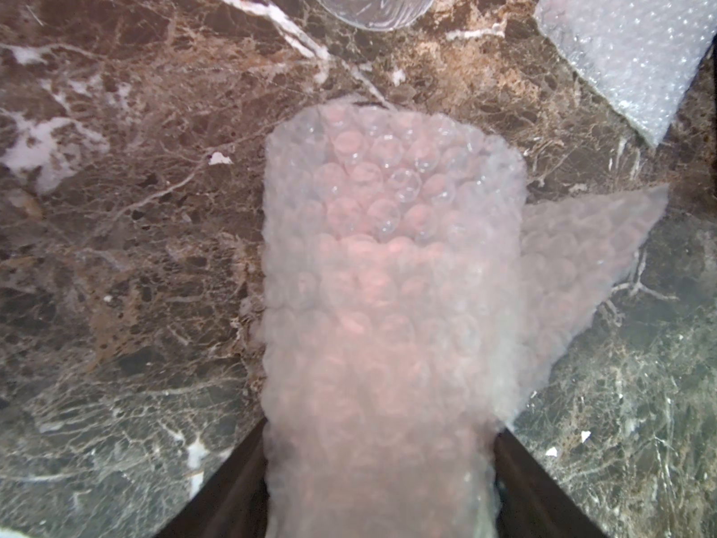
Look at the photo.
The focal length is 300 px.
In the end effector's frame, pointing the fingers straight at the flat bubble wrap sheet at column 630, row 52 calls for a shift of 17.3 cm right and 11.4 cm up.
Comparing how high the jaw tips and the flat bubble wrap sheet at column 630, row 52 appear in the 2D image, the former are lower.
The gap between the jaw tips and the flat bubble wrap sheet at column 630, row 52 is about 27.6 cm.
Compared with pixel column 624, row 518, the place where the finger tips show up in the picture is higher.
